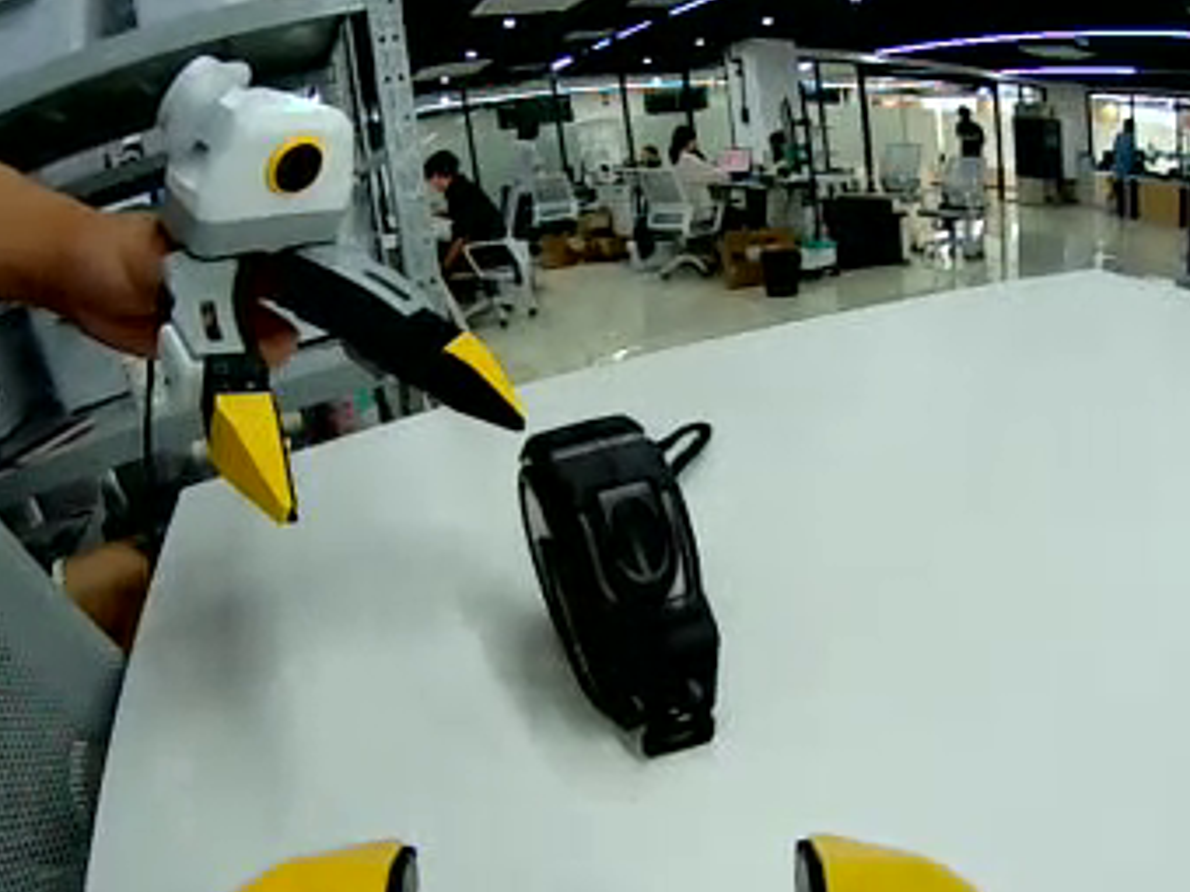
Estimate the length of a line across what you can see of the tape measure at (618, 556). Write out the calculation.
Real size ≈ 10.1 cm
Edge pixels: (611, 417), (627, 728)
Size in pixels = √((627 - 611)² + (728 - 417)²) = 311 px
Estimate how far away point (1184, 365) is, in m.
0.485
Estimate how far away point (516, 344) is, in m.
3.818
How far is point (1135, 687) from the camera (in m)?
0.202
